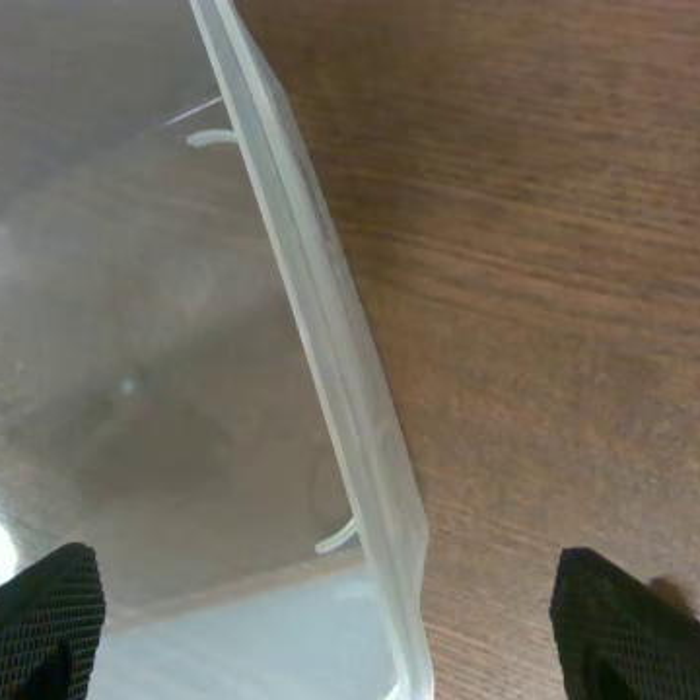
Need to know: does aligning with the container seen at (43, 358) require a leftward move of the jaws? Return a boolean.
true
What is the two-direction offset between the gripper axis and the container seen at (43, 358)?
left 0.107 metres, down 0.031 metres
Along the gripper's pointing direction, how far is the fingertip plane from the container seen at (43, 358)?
0.142 metres
